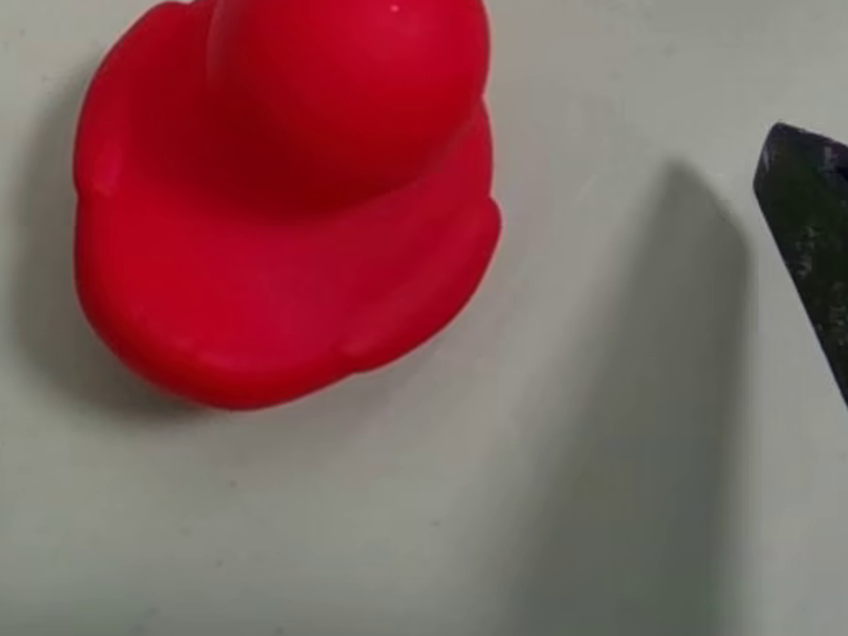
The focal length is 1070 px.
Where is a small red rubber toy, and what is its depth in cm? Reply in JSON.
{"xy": [286, 208], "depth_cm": 10.4}
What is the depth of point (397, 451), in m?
0.121
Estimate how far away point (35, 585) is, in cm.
11.4
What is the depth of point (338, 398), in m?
0.122
